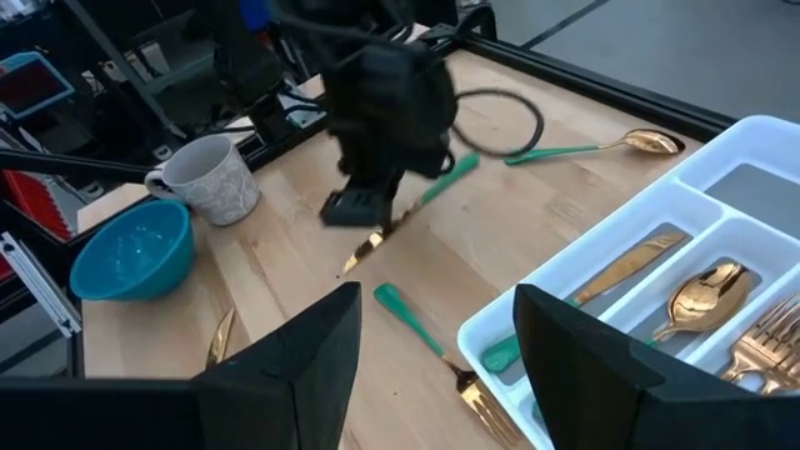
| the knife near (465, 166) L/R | Right. |
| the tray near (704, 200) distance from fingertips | 36.2 centimetres. |
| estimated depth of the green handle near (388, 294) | 42.8 centimetres. |
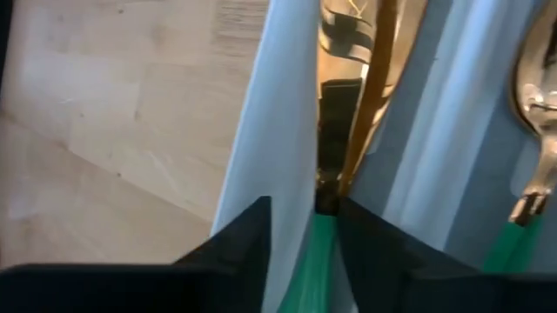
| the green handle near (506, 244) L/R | Right. |
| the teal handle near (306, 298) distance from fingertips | 3.5 centimetres. |
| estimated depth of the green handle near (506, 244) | 8.5 centimetres. |
